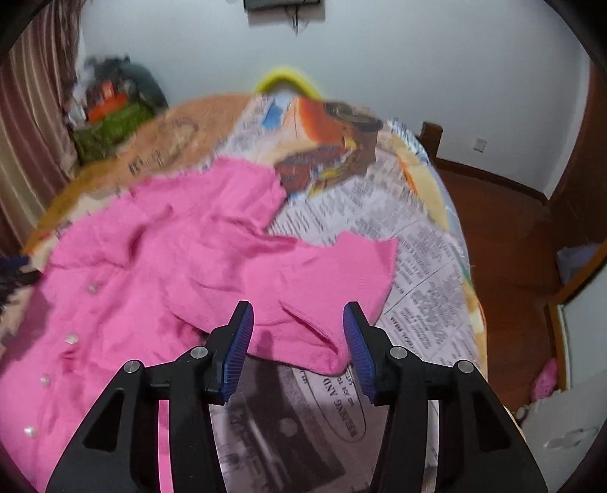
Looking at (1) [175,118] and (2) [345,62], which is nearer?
(1) [175,118]

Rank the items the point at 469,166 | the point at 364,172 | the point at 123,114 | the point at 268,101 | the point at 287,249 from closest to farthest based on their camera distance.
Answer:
1. the point at 287,249
2. the point at 364,172
3. the point at 268,101
4. the point at 123,114
5. the point at 469,166

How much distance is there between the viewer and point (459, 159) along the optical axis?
1214 millimetres

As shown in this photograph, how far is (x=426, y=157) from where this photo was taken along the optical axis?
0.451 m

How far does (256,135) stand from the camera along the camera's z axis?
382 mm

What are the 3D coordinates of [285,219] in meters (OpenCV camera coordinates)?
(-0.010, -0.032, 0.226)

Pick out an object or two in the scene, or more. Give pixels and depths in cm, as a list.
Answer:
- bed (417, 227): 18.8 cm

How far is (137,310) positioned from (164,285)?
0.126ft

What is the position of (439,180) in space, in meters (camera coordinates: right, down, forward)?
(0.267, -0.134, 0.365)

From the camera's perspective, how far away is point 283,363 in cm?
14.2

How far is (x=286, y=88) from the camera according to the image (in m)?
1.119

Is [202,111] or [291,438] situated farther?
[202,111]

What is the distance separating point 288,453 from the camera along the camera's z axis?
0.360ft

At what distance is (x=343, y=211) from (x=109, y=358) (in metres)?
0.257

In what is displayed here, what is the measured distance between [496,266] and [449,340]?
47.58 inches

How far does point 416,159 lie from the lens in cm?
40.8

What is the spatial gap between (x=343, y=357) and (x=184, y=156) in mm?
485

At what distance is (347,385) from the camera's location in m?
0.125
